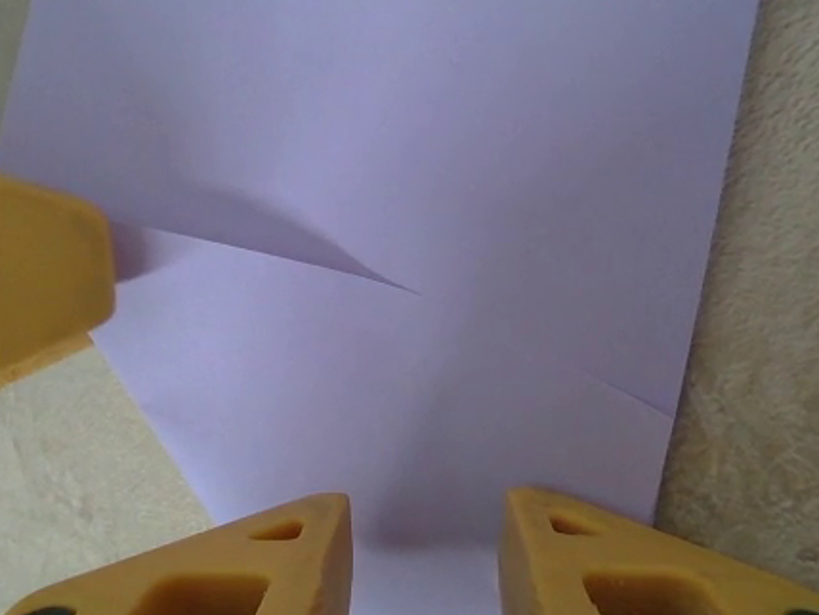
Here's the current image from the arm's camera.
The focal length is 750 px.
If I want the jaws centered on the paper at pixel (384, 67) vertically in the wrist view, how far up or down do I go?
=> Up: 52 mm.
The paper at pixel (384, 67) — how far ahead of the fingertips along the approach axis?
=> 22 mm.
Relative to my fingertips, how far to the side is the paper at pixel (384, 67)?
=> Left: 6 mm.
